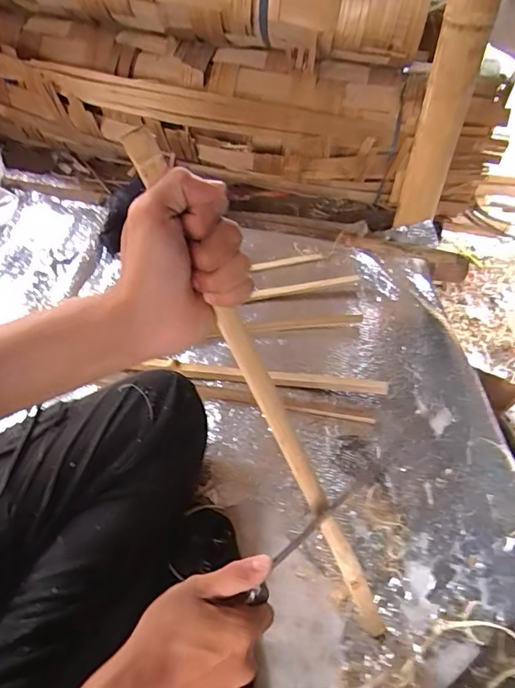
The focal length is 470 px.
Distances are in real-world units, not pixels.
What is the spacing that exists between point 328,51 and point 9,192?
759mm

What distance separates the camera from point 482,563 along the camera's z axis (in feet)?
1.775

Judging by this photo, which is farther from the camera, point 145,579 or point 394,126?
point 394,126

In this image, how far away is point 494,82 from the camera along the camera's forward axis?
1091 mm

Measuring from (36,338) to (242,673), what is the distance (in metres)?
0.286

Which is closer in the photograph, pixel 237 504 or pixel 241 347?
pixel 241 347

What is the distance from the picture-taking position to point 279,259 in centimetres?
97.1

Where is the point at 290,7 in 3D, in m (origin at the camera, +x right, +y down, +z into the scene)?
(0.064, -0.656, 0.925)

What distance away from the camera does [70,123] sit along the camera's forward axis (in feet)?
3.492

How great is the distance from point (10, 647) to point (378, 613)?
0.349 m

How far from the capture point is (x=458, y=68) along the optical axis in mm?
915

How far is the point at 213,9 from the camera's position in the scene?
3.063 feet

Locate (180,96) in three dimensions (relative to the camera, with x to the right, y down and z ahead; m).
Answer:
(-0.155, -0.493, 0.944)

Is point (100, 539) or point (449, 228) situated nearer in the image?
point (100, 539)

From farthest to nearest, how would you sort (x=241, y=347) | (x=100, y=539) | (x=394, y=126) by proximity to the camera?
(x=394, y=126), (x=100, y=539), (x=241, y=347)

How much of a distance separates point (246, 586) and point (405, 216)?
96.0cm

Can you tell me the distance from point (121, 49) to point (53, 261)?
0.559 meters

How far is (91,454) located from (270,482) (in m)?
0.228

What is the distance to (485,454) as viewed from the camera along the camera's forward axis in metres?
0.654

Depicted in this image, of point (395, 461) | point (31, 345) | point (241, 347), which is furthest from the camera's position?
point (395, 461)

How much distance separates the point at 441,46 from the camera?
0.902 m

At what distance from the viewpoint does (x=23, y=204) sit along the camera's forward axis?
3.424ft

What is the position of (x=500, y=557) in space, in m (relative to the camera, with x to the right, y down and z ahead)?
(0.282, 0.247, 0.548)
